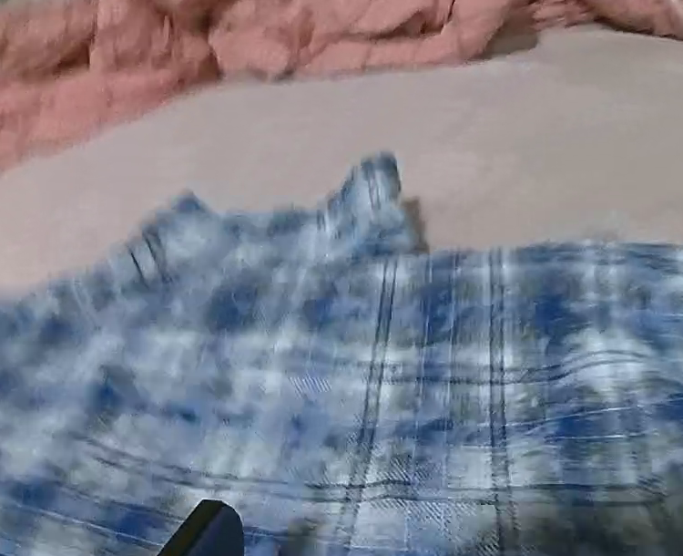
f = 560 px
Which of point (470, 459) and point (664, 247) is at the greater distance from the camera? Point (664, 247).
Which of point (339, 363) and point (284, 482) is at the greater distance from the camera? Point (339, 363).
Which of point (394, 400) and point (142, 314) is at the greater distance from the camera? Point (142, 314).
